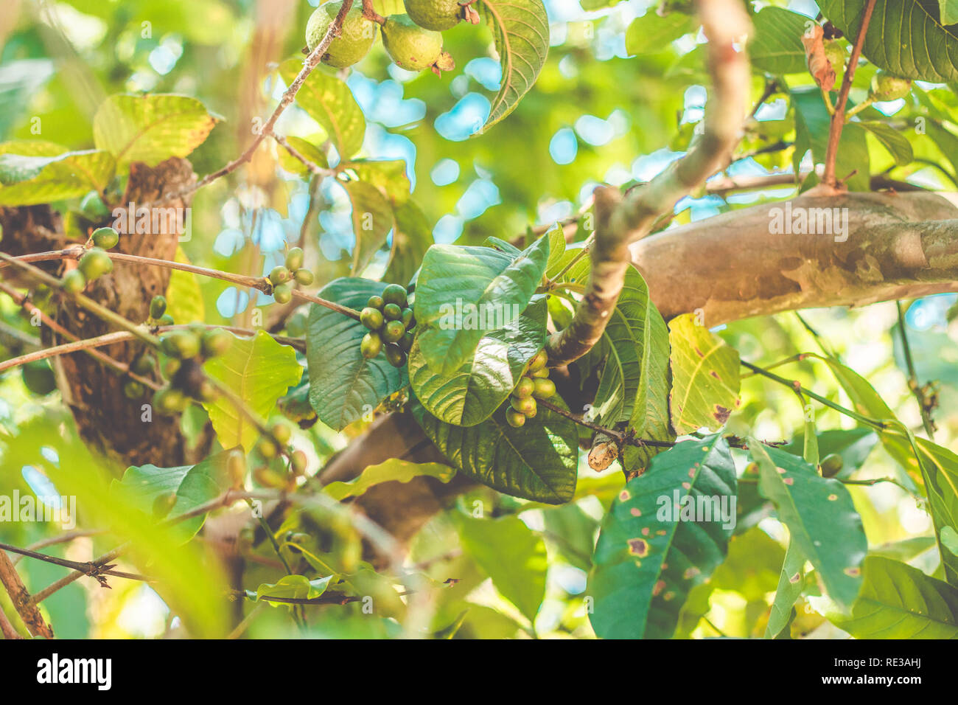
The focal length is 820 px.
the green fruit on branch @ (410, 43) depth estimate: 0.54 m.
Distance (the cluster of green coffee berries @ (188, 366), the green fruit on branch @ (410, 43)): 0.27 m.
the green leaf @ (663, 540) ↔ the spot at pixel (811, 498) distance: 0.09 m.
the spot at pixel (701, 256)/the cluster of green coffee berries @ (188, 366) farther from lens: The spot at pixel (701, 256).
the spot at pixel (729, 83)/the spot at pixel (811, 498) farther from lens: The spot at pixel (811, 498).
measured depth of the green leaf @ (663, 540): 0.48 m.
